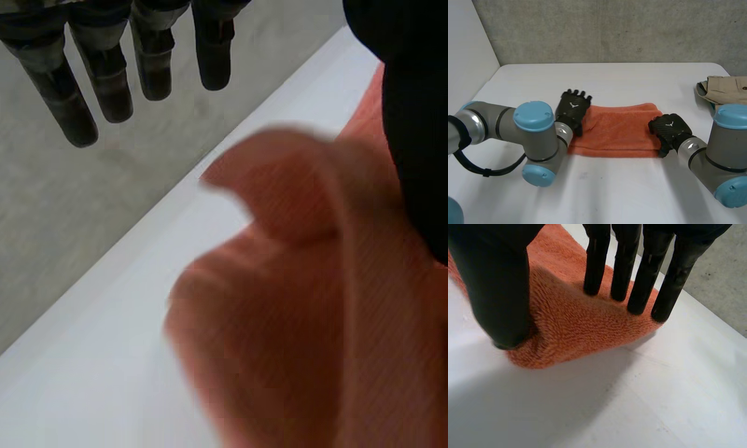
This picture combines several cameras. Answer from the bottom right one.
How far into the scene is point 644,345, counting from the camera?
[A] 22 cm
[B] 32 cm
Answer:
[A] 22 cm
How far into the scene is point 526,393, counting from the camera?
[A] 22 cm
[B] 46 cm
[C] 11 cm
[D] 94 cm
Answer:
[C] 11 cm
How far into the scene is point 679,432, counting from the camera?
[A] 21 cm
[B] 15 cm
[C] 31 cm
[D] 10 cm
Answer:
[B] 15 cm
How far into the scene is point 684,375, counting from the camera?
[A] 11 cm
[B] 5 cm
[C] 21 cm
[D] 3 cm
Answer:
[C] 21 cm
How far into the scene is point 660,365, counting from the camera?
[A] 38 cm
[B] 72 cm
[C] 20 cm
Answer:
[C] 20 cm
How far into the scene is point 557,400, counting from the camera?
[A] 12 cm
[B] 7 cm
Answer:
[A] 12 cm
